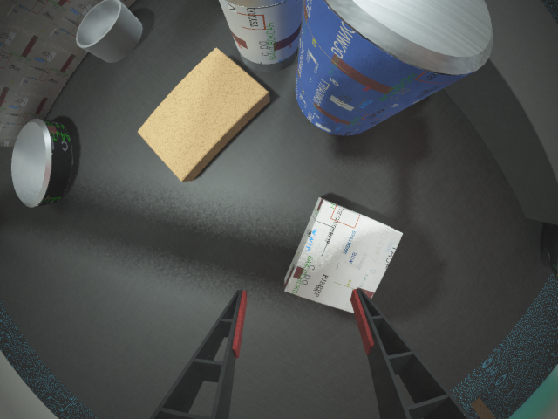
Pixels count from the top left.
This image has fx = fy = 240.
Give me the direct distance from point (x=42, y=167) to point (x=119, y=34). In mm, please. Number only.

129

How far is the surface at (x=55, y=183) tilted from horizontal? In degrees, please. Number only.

90

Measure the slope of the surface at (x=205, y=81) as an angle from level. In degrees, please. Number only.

0

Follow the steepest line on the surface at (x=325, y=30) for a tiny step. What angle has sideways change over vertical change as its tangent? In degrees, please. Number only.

0

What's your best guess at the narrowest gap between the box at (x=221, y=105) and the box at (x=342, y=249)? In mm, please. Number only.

73

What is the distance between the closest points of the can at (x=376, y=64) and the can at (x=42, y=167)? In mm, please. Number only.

207

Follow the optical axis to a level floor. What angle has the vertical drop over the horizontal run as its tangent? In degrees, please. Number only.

82

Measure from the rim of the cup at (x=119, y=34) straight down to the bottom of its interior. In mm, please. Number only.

36

